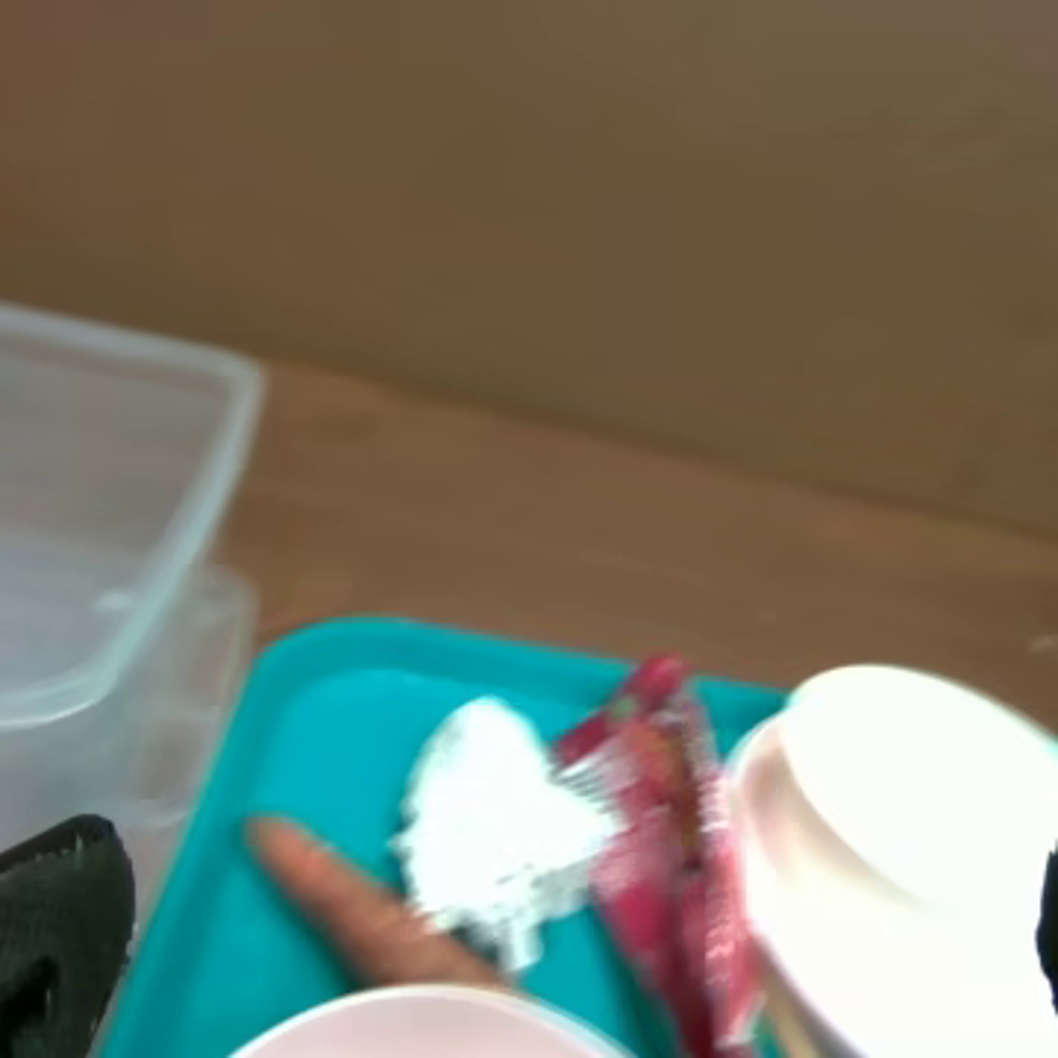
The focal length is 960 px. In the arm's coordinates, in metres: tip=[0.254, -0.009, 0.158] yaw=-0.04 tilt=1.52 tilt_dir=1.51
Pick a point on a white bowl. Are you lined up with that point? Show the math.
White bowl: at (433, 1012)
Spot straight below the gripper: below the picture
Offset right in the picture: about -0.001 m
Offset up in the picture: about 0.065 m
Picture right, in the arm's axes = (cos(yaw), sin(yaw)) = (cos(-0.04), sin(-0.04)) = (0.999, -0.040)
Picture up, in the arm's axes = (-sin(yaw), cos(yaw)) = (0.040, 0.999)
Move = offset right * picture right + offset up * picture up = -0.001 * (0.999, -0.040) + 0.065 * (0.040, 0.999) = (0.002, 0.065) m
Goal = tip + move = (0.254, -0.009) + (0.002, 0.065) = (0.256, 0.056) m
Length of the move = sqrt(0.002^2 + 0.065^2) = 0.065 m
Lined up (within 0.02 m)? 0.065 >= 0.02, so no
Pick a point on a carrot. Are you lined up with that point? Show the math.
Carrot: at (395, 953)
Spot straight below the gripper: below the picture
Offset right in the picture: about -0.011 m
Offset up in the picture: about 0.094 m
Picture right, in the arm's axes = (cos(yaw), sin(yaw)) = (cos(-0.04), sin(-0.04)) = (0.999, -0.040)
Picture up, in the arm's axes = (-sin(yaw), cos(yaw)) = (0.040, 0.999)
Move = offset right * picture right + offset up * picture up = -0.011 * (0.999, -0.040) + 0.094 * (0.040, 0.999) = (-0.007, 0.094) m
Goal = tip + move = (0.254, -0.009) + (-0.007, 0.094) = (0.247, 0.085) m
Length of the move = sqrt((-0.007)^2 + 0.094^2) = 0.094 m
Lined up (within 0.02 m)? 0.094 >= 0.02, so no
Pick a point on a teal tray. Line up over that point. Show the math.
Teal tray: at (357, 686)
Spot straight below the gripper: below the picture
Offset right in the picture: about -0.044 m
Offset up in the picture: about 0.217 m
Picture right, in the arm's axes = (cos(yaw), sin(yaw)) = (cos(-0.04), sin(-0.04)) = (0.999, -0.040)
Picture up, in the arm's axes = (-sin(yaw), cos(yaw)) = (0.040, 0.999)
Move = offset right * picture right + offset up * picture up = -0.044 * (0.999, -0.040) + 0.217 * (0.040, 0.999) = (-0.035, 0.219) m
Goal = tip + move = (0.254, -0.009) + (-0.035, 0.219) = (0.219, 0.210) m
Length of the move = sqrt((-0.035)^2 + 0.219^2) = 0.222 m
Lined up already (within 0.02 m)? 0.222 >= 0.02, so no
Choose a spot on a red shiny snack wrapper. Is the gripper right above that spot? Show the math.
Red shiny snack wrapper: at (668, 894)
Spot straight below the gripper: below the picture
Offset right in the picture: about 0.066 m
Offset up in the picture: about 0.132 m
Picture right, in the arm's axes = (cos(yaw), sin(yaw)) = (cos(-0.04), sin(-0.04)) = (0.999, -0.040)
Picture up, in the arm's axes = (-sin(yaw), cos(yaw)) = (0.040, 0.999)
Move = offset right * picture right + offset up * picture up = 0.066 * (0.999, -0.040) + 0.132 * (0.040, 0.999) = (0.071, 0.129) m
Goal = tip + move = (0.254, -0.009) + (0.071, 0.129) = (0.325, 0.120) m
Length of the move = sqrt(0.071^2 + 0.129^2) = 0.147 m
Lined up (within 0.02 m)? 0.147 >= 0.02, so no
